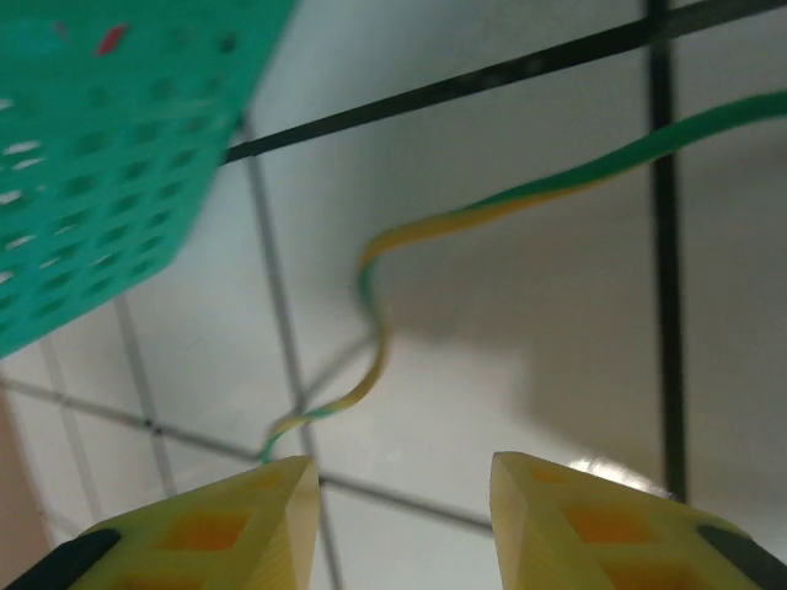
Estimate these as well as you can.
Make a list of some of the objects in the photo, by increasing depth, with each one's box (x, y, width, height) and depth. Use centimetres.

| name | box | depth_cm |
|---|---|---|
| green and yellow ribbon | [261, 91, 526, 372] | 7.7 |
| green plastic basket | [0, 0, 294, 356] | 9.2 |

